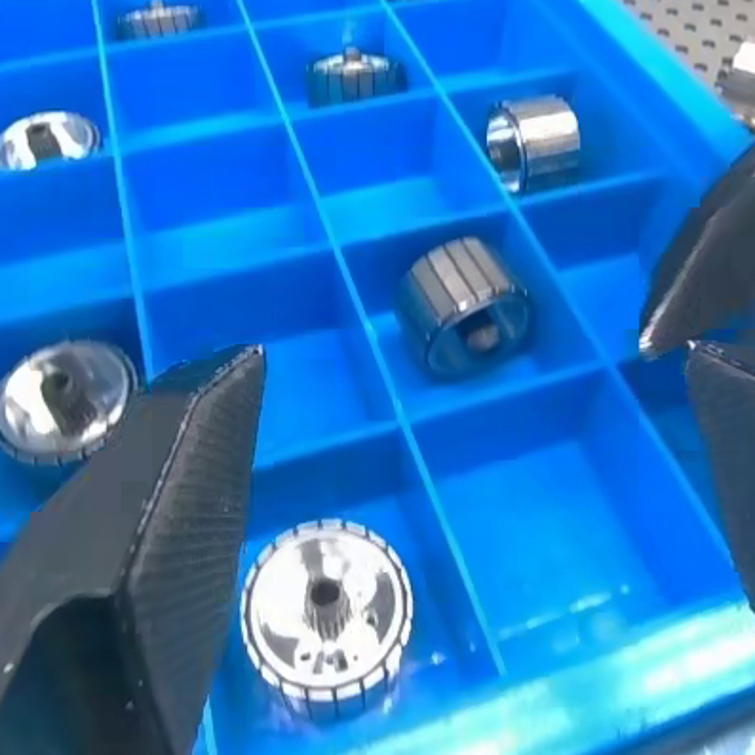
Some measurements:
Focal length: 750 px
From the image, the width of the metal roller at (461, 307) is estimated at 3.3 cm.
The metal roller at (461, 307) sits 19.0 cm from the camera.
